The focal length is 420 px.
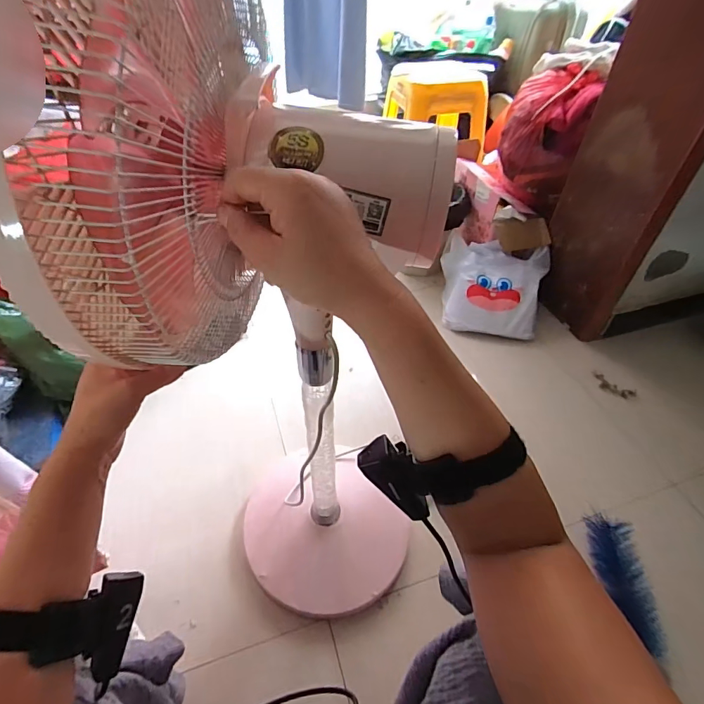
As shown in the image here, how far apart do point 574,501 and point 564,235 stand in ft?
2.818

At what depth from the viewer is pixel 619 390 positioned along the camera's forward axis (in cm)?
131.3

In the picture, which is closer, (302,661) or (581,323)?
(302,661)

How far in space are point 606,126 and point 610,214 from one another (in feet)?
0.740

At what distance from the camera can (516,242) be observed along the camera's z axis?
4.731ft

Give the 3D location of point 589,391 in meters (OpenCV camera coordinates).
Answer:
(0.727, 0.119, 1.309)

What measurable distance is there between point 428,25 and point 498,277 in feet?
5.071

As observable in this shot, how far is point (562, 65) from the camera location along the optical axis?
3.970 ft

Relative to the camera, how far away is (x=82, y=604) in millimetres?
327

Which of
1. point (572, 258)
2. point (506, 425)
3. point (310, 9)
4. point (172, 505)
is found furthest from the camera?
point (310, 9)

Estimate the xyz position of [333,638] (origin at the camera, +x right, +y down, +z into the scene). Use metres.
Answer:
(-0.034, 0.517, 0.769)

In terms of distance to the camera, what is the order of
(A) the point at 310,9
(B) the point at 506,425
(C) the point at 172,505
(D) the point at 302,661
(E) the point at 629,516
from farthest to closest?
(A) the point at 310,9 > (E) the point at 629,516 > (C) the point at 172,505 > (D) the point at 302,661 > (B) the point at 506,425

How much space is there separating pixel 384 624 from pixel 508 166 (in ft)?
4.361

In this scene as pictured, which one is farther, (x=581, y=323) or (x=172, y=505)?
(x=581, y=323)

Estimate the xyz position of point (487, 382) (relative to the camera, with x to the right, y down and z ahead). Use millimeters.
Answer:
(498, 109, 1558)

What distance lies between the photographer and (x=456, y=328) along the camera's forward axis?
4.642ft

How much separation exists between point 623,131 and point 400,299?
44.53 inches

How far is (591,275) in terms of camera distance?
1286 millimetres

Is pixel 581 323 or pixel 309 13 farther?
pixel 309 13

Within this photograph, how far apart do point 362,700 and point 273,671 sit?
163 millimetres

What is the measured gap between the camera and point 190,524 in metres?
0.877

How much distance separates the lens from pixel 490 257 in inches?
56.28

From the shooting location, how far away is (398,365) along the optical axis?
0.906ft
